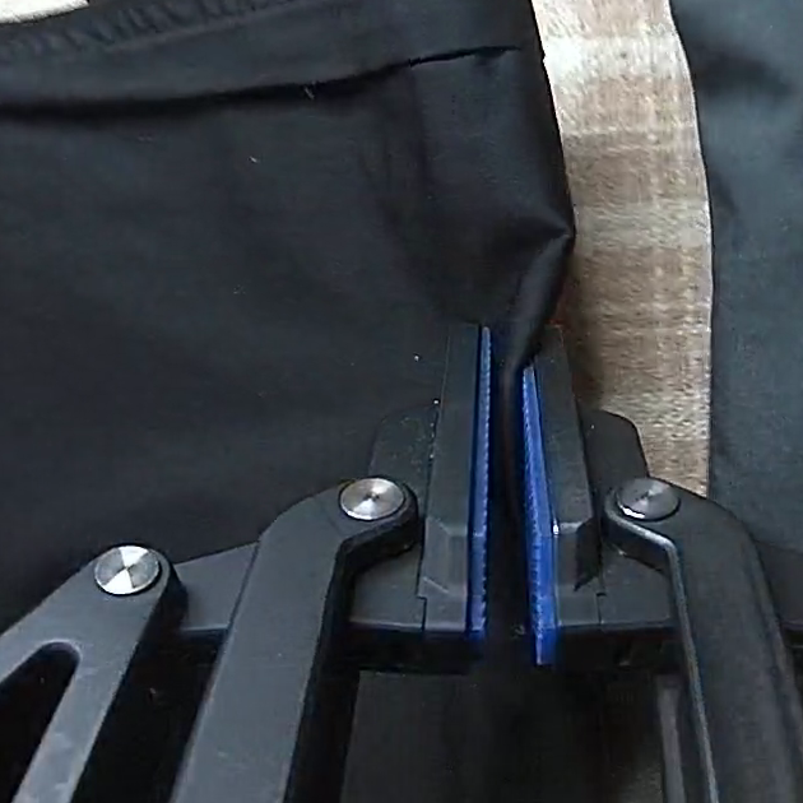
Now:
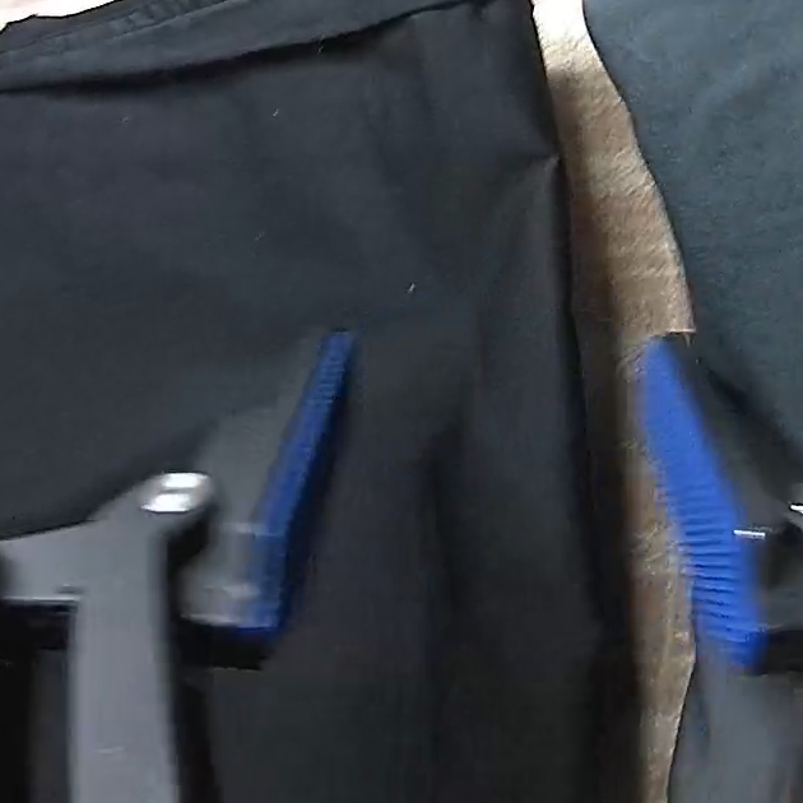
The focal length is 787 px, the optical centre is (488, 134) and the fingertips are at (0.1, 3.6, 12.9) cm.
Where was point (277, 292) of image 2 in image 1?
[255, 356]
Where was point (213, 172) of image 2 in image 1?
[179, 219]
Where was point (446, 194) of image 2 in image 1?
[442, 253]
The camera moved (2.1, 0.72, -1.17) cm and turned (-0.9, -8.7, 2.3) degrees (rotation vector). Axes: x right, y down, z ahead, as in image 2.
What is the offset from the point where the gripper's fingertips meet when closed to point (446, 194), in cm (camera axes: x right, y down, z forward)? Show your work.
Match in image 1: (442, 253)
Lens distortion: small
With the camera's turn undone = (442, 253) rotated by (0.9, 8.7, -2.3) degrees = (566, 240)
Shift in x = 566 − 446 = 120 px
Pixels from centre = 566 − 488 = 78 px
Depth = (focal length × move right − pixels from centre × move ahead) ÷ shift = (787 × 2.1 − 78 × (-1.17)) ÷ 120 = (1652.7 − (-91.26)) ÷ 120 = 1743.96 ÷ 120 = 14.5 cm
Right of the camera = (x − centre x) × depth ÷ focal length = (446 − 488) × 14.5 ÷ 787 = -0.8 cm
Down from the camera = (y − centre y) × depth ÷ focal length = (194 − 134) × 14.5 ÷ 787 = 1.1 cm
Offset = (right, down, depth) − fingertips = (-0.8, 1.1, 14.5) − (0.1, 3.6, 12.9) = (-0.9, -2.5, 1.6) cm
Would closing now pinch that exact spot? no
